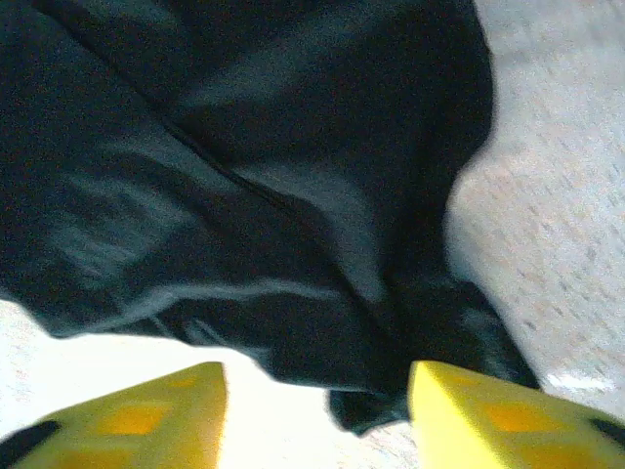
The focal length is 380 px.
> How far away from the viewer does the surface at x=293, y=49 sit? Round it.
About 19 cm.
> How far away from the viewer does the surface at x=114, y=257 sit? Round it.
About 27 cm.
> How far away from the viewer does the surface at x=459, y=116 sit? Round it.
About 17 cm.
> How far away from the viewer does the surface at x=535, y=366 sit? Round it.
About 18 cm.
> How far away from the viewer does the surface at x=450, y=352 sit? Round it.
About 19 cm.
> How far away from the viewer does the surface at x=164, y=448 sit? Round it.
About 6 cm.
> What's the camera depth reading for the surface at x=52, y=195? Round it.
About 29 cm.
